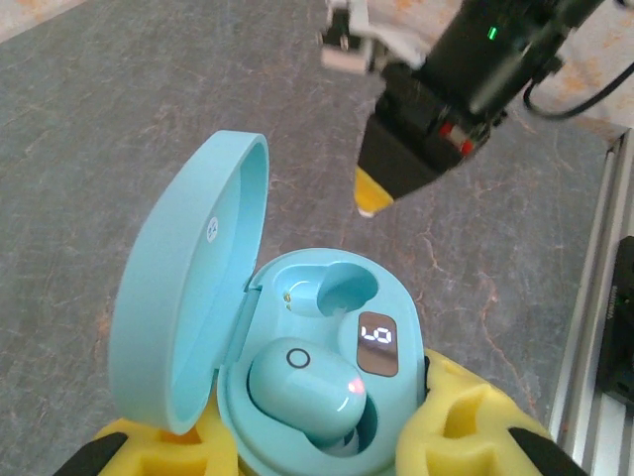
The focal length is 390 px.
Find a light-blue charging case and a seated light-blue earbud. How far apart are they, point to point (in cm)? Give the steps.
Light-blue charging case: at (194, 316), depth ≈ 7.7 cm
Seated light-blue earbud: at (302, 384), depth ≈ 6.6 cm
Difference across the image ≈ 2.3 cm
Depth difference = 7.7 - 6.6 = 1.1 cm
Distance = √(difference across the image² + depth difference²) = √(2.3² + 1.1²) = 2.5 cm
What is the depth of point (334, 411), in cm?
6.5
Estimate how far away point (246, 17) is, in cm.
55.6
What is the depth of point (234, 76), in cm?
49.0
